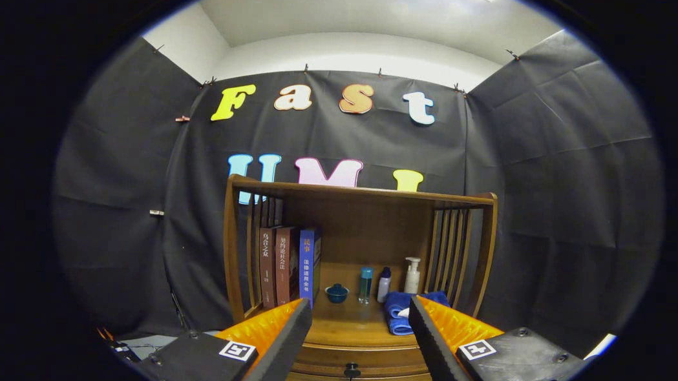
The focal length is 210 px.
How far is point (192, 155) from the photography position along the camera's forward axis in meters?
1.011

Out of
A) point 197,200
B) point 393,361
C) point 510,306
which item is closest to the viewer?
point 393,361

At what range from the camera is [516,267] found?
641 millimetres

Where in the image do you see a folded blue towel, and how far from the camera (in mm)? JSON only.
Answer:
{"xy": [402, 315], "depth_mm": 392}

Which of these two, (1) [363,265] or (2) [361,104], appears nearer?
(1) [363,265]

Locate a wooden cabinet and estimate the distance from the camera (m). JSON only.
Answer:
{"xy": [356, 257], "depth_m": 0.699}

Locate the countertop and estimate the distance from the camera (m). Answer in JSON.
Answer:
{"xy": [346, 323], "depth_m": 0.432}

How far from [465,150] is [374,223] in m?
0.728

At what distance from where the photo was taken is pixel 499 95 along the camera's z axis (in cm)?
80.2

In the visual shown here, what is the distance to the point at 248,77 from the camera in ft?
3.546

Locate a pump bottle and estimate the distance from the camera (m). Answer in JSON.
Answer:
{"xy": [412, 276], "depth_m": 0.591}

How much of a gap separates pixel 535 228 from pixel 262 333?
0.993 meters

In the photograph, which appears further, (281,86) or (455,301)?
(281,86)

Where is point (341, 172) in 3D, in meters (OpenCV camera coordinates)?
(0.010, -0.093, 0.960)

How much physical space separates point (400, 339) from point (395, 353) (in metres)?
0.043

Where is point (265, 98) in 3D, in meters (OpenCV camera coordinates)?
(-0.424, -0.601, 1.043)

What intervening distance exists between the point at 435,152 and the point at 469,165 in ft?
0.695

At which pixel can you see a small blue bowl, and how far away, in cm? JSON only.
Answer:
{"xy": [337, 292], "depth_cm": 57.8}

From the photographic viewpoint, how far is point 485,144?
924 millimetres

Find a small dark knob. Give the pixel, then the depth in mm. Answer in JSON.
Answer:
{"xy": [353, 369], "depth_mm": 318}

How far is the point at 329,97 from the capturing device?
101.8 centimetres

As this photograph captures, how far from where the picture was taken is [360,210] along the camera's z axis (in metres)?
0.714

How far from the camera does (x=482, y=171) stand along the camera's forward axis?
914mm
